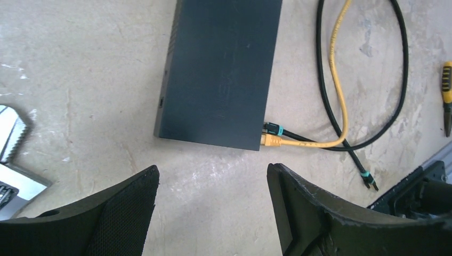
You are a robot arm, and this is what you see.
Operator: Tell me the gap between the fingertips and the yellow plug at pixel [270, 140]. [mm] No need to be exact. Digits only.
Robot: 110
